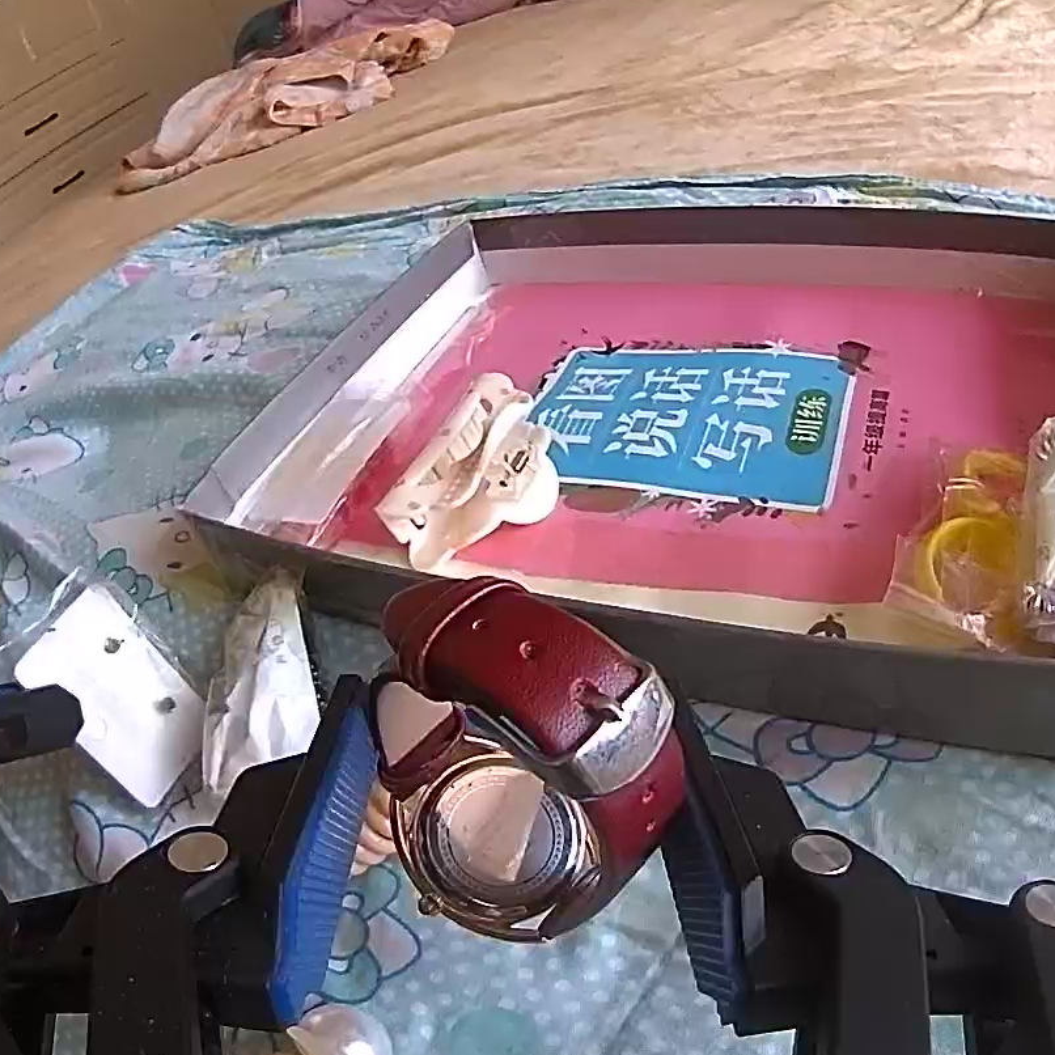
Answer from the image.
Query: The red-strap watch doesn't move. Which way, right or left, does the white card need to travel in the image to reach it?
Result: Right
Query: Taking the white card as the reference, is the red-strap watch closer or farther from the camera's point of view?
Result: Closer
